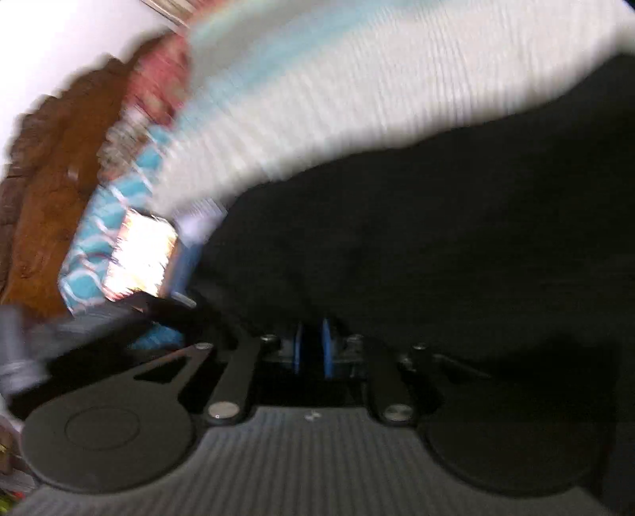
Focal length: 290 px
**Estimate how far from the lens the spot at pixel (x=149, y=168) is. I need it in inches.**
26.4in

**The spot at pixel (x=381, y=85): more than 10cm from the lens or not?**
yes

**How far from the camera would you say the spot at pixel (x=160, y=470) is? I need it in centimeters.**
3.5cm

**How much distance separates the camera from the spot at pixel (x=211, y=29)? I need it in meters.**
0.640m

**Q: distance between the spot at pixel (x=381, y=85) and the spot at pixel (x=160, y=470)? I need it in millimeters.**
307mm

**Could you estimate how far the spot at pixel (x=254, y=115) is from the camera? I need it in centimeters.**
41.2cm

